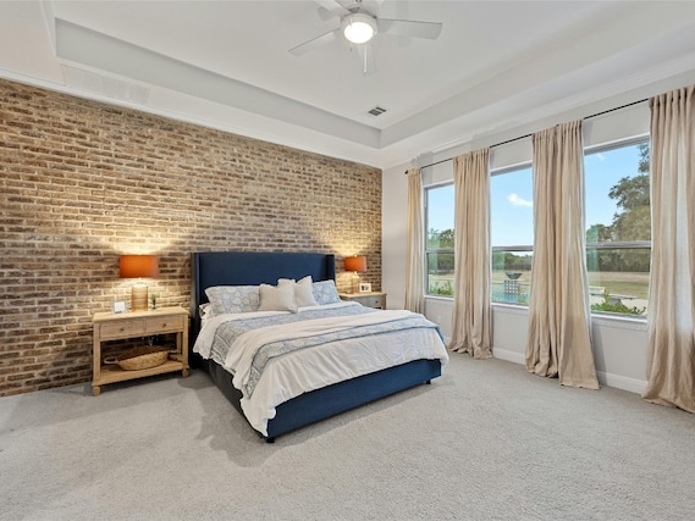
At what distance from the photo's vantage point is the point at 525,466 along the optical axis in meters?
2.11

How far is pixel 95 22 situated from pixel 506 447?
479 cm

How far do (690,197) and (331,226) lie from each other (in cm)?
428

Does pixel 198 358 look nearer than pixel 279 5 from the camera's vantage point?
No

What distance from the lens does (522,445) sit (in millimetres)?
2343

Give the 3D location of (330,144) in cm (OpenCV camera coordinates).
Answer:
(-25, -178, 509)

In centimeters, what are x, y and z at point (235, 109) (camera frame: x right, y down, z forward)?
(-132, -179, 394)

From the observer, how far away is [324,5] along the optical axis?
7.81ft

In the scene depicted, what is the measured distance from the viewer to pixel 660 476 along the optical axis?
199 cm

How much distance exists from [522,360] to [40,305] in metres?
5.41

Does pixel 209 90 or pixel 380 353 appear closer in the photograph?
pixel 380 353

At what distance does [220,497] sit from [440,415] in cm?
177

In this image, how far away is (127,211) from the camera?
386 centimetres

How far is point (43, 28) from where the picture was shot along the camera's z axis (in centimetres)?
261

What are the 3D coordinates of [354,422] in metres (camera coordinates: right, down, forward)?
(0.06, 1.32, 2.70)

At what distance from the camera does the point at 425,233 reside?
562 cm

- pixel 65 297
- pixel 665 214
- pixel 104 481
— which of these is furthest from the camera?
pixel 65 297

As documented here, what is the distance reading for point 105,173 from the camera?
12.2ft

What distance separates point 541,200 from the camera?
3838 millimetres

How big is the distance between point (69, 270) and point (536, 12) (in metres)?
5.09

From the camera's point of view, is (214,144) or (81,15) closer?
(81,15)

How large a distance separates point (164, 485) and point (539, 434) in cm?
258

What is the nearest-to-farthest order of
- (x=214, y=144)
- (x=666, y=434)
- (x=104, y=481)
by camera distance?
(x=104, y=481) < (x=666, y=434) < (x=214, y=144)
